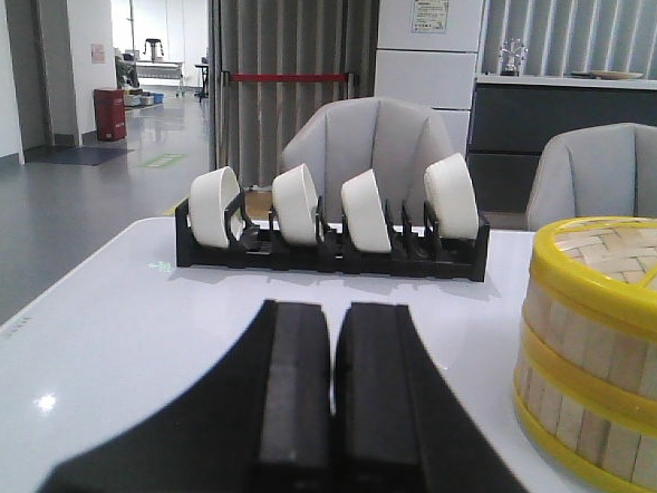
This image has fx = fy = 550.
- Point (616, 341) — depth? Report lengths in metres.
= 0.345
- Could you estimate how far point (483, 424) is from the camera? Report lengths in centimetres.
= 43.8
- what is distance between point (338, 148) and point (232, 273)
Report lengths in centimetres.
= 91.9
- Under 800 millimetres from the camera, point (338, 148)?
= No.
